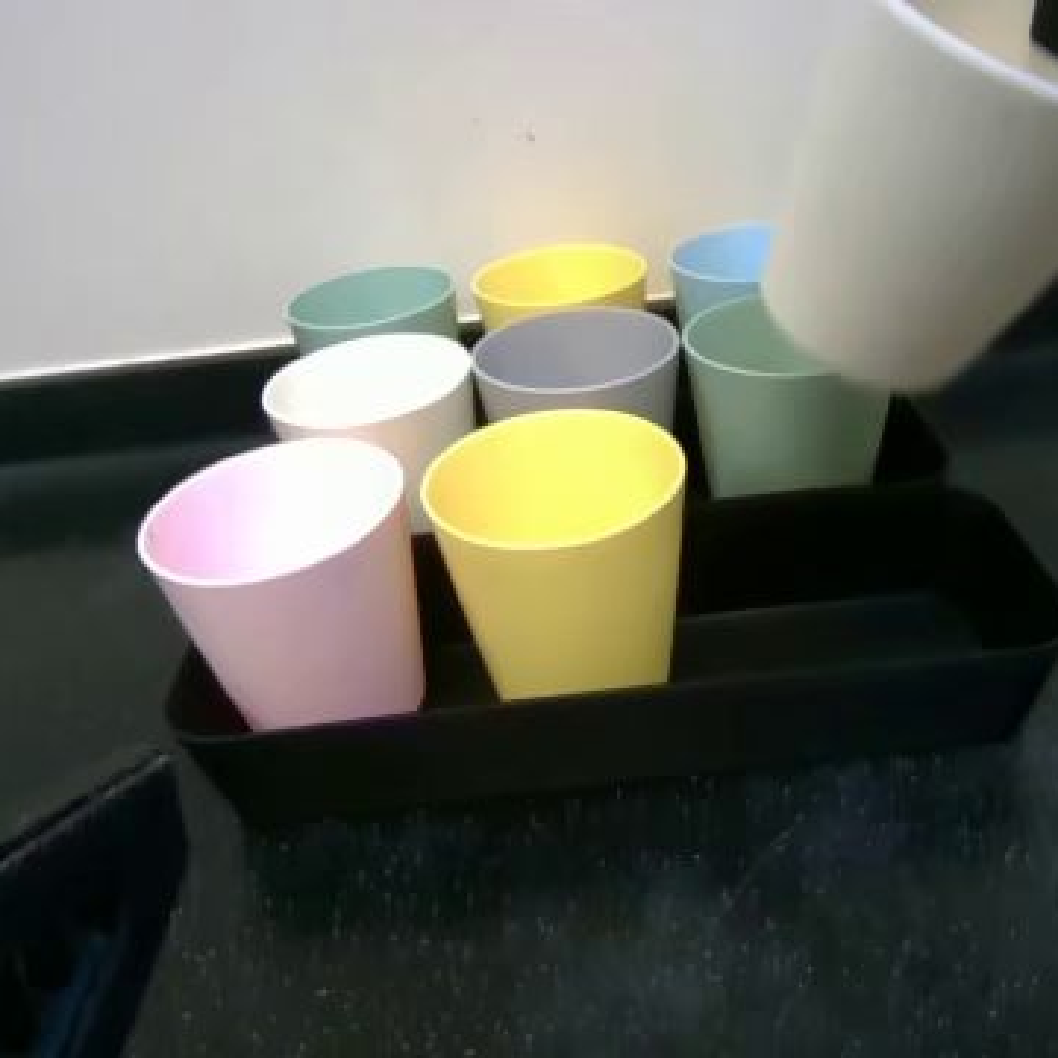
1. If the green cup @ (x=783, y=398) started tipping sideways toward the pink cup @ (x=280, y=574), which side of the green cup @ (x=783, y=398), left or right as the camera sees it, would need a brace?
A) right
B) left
B)
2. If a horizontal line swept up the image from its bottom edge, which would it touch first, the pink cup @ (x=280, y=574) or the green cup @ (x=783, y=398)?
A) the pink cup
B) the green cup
A)
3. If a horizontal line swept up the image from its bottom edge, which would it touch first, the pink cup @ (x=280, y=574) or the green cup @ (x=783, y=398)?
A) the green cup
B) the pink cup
B)
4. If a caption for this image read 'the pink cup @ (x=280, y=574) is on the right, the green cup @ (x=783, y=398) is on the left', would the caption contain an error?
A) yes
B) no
A)
